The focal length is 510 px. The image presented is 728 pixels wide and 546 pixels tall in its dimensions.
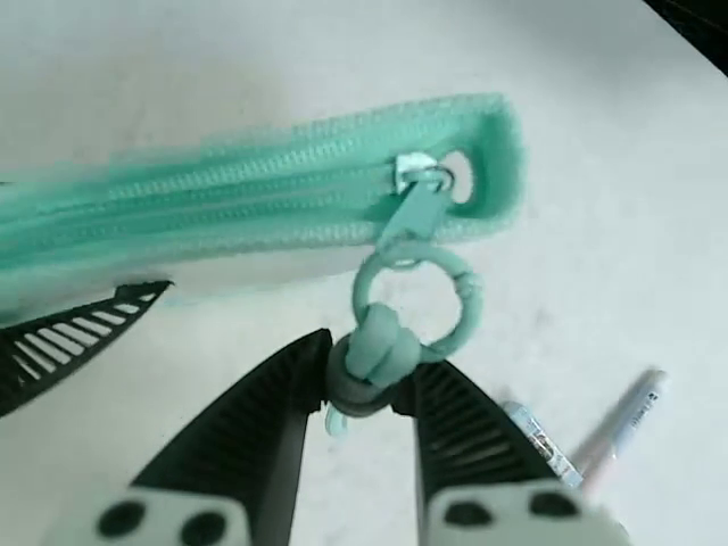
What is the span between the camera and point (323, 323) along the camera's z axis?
0.996 ft

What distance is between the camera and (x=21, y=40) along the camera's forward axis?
28.3cm

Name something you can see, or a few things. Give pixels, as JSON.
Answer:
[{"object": "metal zip slider", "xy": [423, 182]}, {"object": "mint-green ring", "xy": [412, 297]}]

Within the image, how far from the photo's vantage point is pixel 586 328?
0.34 metres

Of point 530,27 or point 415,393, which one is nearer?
point 415,393

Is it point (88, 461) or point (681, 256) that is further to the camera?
point (681, 256)

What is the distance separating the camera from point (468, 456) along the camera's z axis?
0.09 m

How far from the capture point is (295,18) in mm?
313

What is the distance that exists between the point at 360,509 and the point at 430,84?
10.34 inches

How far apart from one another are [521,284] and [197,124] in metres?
0.22

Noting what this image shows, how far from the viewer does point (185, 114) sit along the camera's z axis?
0.30 meters

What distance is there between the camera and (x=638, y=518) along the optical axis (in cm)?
33.5

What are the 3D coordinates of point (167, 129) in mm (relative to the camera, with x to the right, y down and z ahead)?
(-120, -83, 295)

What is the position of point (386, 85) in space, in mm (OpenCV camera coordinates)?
(5, -117, 321)

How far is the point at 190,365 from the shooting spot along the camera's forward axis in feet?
0.94

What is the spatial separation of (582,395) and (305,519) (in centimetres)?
19.0

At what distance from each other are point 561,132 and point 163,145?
0.25 m

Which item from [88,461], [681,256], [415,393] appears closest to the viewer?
[415,393]
